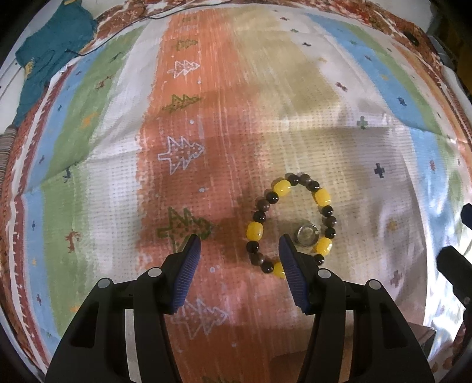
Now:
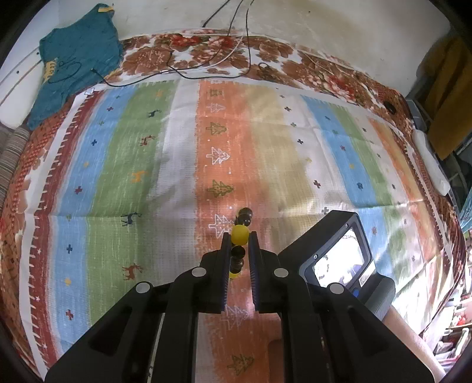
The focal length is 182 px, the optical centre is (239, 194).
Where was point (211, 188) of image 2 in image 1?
[169, 105]
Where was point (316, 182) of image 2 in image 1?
[339, 84]
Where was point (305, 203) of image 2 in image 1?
[327, 108]
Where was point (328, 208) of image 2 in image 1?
[367, 120]
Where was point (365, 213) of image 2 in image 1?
[417, 136]
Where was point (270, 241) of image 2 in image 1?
[268, 172]
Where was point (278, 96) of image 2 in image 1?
[270, 10]
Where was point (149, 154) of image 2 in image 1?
[103, 94]
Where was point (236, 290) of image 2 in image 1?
[202, 268]
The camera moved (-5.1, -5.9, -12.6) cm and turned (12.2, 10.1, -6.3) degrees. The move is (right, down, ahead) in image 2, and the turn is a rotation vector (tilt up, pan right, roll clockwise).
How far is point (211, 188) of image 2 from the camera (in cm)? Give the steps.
Match in image 1: (169, 105)
Lens distortion: too large to triangulate
Estimated depth ≈ 29.5 cm
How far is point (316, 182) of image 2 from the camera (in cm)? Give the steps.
Match in image 1: (339, 84)
Lens distortion: too large to triangulate
Estimated depth ≈ 34.2 cm
